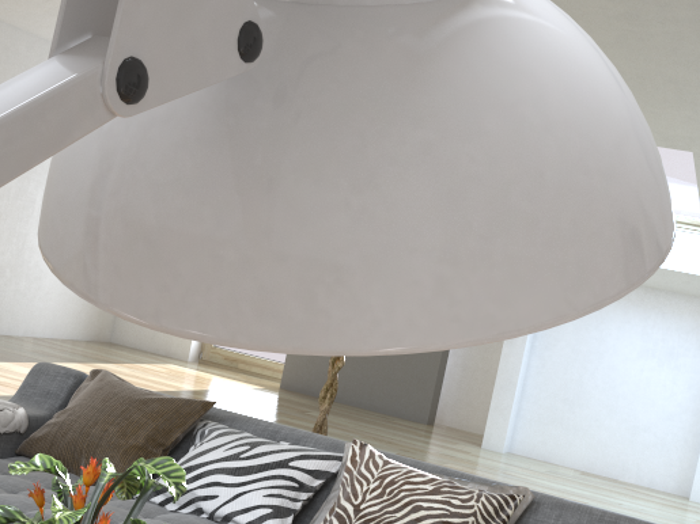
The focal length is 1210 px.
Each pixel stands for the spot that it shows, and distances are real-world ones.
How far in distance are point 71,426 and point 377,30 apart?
12.7ft

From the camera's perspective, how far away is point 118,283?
10.3 inches

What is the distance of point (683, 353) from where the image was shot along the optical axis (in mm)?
9808

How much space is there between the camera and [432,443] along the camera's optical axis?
32.7 feet

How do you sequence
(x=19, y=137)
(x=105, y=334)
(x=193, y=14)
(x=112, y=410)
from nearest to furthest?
(x=19, y=137), (x=193, y=14), (x=112, y=410), (x=105, y=334)

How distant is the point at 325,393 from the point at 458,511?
1.18m

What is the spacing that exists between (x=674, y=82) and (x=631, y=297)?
10.3 feet

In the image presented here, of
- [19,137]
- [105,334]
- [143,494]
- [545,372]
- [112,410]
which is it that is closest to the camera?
[19,137]

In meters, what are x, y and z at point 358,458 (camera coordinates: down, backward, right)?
(0.57, -3.52, 0.02)

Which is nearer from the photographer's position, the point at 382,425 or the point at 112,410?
the point at 112,410

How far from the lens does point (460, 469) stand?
8.73 m

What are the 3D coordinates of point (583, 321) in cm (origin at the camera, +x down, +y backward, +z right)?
(50, -1021, 200)

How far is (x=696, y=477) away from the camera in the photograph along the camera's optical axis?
949 cm

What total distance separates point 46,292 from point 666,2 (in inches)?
297

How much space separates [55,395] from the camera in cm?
428

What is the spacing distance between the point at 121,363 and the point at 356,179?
11411 millimetres

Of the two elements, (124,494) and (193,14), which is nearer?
(193,14)

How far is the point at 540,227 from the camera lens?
25 cm

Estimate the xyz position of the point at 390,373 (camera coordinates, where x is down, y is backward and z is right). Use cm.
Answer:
(107, -1151, 39)

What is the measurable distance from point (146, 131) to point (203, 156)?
0.02 metres

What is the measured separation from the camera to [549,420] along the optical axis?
33.6ft

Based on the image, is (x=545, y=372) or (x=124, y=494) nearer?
(x=124, y=494)

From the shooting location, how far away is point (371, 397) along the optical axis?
11.6 m
